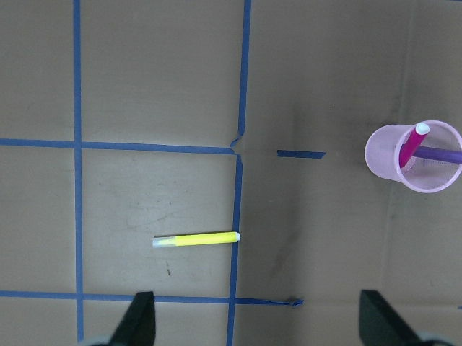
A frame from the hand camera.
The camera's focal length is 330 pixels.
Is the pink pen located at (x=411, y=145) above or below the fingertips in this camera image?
above
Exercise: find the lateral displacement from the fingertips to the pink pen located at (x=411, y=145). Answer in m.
right by 0.209m
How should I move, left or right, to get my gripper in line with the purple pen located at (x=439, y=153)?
right
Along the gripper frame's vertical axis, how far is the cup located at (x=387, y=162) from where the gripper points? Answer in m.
up by 0.043m
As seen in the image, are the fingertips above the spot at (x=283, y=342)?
yes
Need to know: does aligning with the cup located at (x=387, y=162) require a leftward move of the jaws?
no
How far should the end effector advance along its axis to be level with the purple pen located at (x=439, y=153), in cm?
26.8cm
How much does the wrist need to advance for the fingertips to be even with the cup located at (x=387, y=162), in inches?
11.2in
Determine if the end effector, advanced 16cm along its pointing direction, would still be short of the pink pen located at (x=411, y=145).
yes
